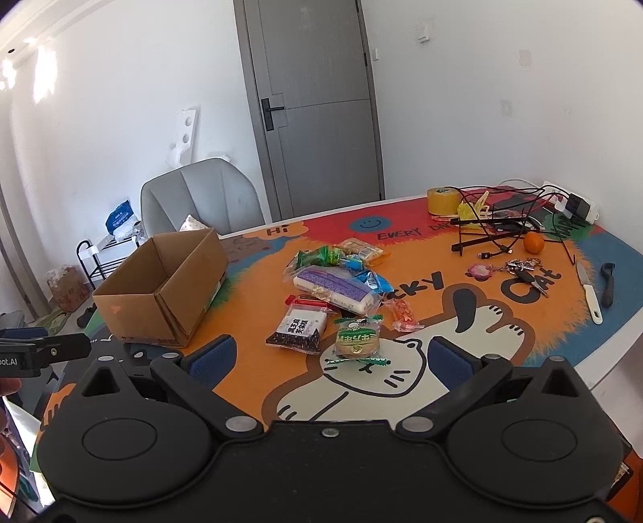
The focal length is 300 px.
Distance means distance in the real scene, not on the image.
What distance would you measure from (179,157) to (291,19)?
1217 millimetres

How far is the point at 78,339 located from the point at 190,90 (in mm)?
2064

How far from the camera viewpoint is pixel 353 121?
1.957 m

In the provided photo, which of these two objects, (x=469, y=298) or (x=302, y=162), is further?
(x=302, y=162)

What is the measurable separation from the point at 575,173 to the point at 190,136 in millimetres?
2050

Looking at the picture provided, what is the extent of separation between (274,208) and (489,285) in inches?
74.95

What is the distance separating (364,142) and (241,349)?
198.3 cm

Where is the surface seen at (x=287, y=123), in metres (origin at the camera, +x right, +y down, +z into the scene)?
(-0.291, -0.968, 1.881)

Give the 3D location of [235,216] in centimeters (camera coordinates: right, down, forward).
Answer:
(-37.1, -19.2, 113.4)

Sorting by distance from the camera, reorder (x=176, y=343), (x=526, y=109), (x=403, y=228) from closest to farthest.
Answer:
(x=176, y=343) < (x=403, y=228) < (x=526, y=109)

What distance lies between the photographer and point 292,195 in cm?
212.9

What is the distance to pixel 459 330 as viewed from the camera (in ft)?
1.147

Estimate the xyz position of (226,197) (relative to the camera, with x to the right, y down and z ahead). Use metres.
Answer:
(-0.409, -0.268, 1.114)

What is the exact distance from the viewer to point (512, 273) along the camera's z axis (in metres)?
0.427

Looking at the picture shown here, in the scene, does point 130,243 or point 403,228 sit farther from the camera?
point 130,243

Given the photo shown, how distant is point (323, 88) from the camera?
1.808m

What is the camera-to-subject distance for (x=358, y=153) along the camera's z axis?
2076 millimetres

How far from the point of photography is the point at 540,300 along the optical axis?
0.361 metres

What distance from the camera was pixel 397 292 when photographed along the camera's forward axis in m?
0.436

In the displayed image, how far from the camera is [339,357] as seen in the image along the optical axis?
1.129 ft

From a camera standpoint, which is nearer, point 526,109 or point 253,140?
point 526,109

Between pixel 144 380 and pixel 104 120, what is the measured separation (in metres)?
2.424

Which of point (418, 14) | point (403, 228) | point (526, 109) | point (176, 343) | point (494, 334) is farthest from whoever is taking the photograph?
point (418, 14)
